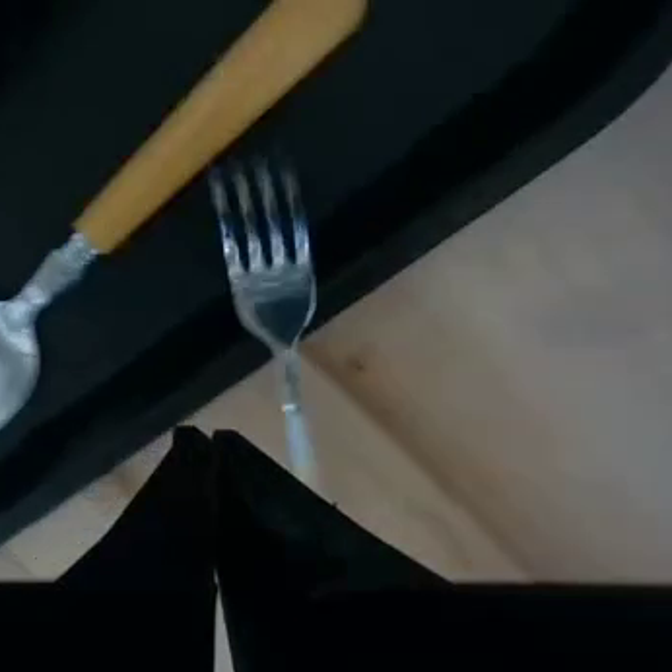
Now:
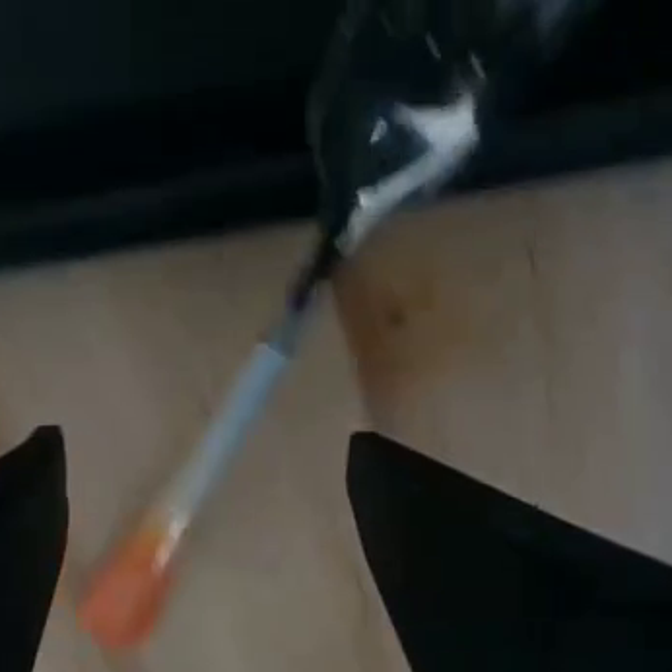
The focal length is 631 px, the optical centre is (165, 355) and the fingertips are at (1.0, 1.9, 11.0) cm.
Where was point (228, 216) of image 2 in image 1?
[247, 374]
